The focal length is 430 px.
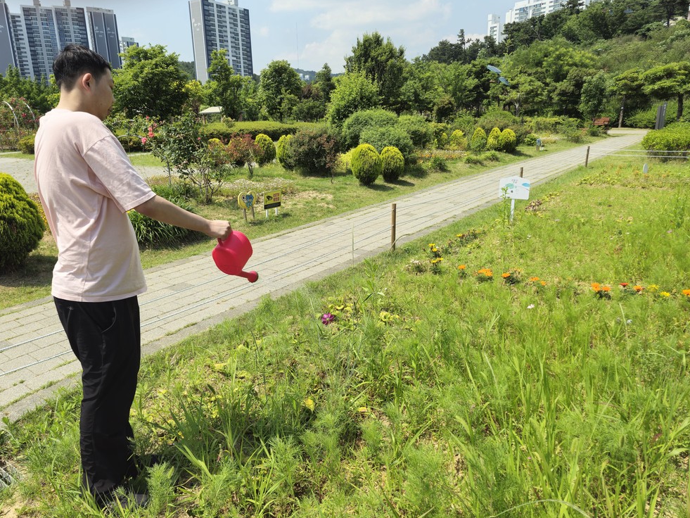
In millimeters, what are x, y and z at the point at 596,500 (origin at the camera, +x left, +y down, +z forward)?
(-926, 885, 1574)

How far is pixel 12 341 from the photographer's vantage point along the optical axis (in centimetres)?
384

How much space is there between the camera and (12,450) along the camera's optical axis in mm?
2354

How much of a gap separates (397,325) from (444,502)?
68.4 inches

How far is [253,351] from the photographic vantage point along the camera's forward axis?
293cm

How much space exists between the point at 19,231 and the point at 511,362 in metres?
5.83

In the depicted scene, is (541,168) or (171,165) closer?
(171,165)

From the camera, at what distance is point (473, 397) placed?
6.78 ft

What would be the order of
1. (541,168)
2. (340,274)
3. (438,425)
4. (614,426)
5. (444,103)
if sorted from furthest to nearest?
1. (444,103)
2. (541,168)
3. (340,274)
4. (438,425)
5. (614,426)

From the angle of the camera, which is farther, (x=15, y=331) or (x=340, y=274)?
(x=340, y=274)

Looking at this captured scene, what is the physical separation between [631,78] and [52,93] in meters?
46.8

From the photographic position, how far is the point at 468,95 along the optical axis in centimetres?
3938

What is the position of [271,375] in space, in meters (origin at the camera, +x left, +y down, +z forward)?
(0.47, 0.73, 2.70)

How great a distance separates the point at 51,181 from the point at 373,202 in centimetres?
897

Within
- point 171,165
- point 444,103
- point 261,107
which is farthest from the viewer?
point 261,107

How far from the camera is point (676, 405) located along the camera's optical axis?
179 cm

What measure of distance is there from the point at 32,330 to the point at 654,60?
50255 mm

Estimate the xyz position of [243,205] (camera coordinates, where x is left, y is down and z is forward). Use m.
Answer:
(1.88, -0.99, 7.95)

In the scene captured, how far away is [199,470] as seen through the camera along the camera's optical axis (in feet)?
6.47

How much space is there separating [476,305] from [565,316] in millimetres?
615

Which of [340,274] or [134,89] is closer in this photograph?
[340,274]

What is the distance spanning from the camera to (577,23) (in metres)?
67.3

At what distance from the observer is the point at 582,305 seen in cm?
312
